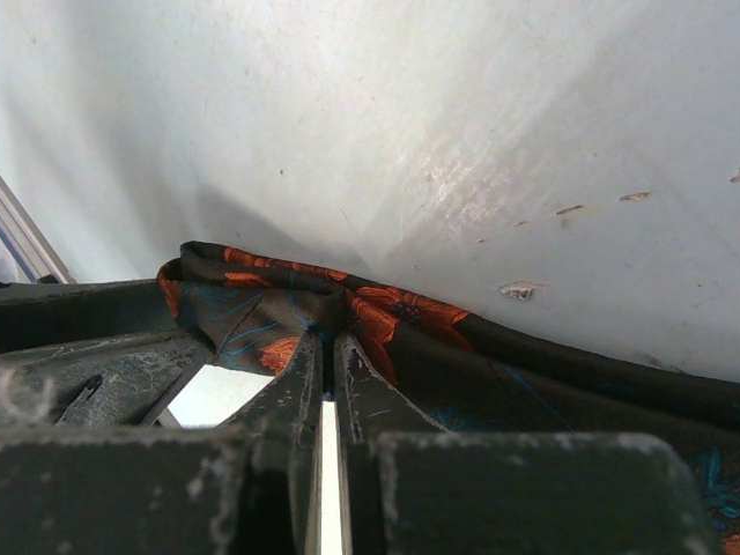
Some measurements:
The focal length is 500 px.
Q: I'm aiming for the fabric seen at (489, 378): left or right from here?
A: right
